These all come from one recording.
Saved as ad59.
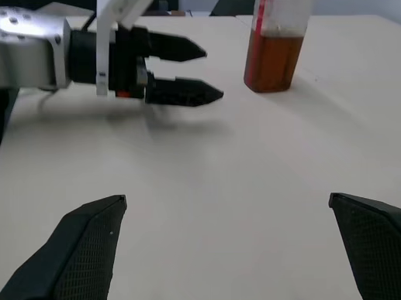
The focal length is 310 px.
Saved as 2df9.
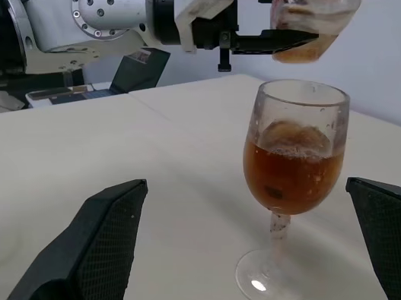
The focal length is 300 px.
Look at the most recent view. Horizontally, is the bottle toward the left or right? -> right
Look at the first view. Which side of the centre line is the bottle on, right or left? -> right
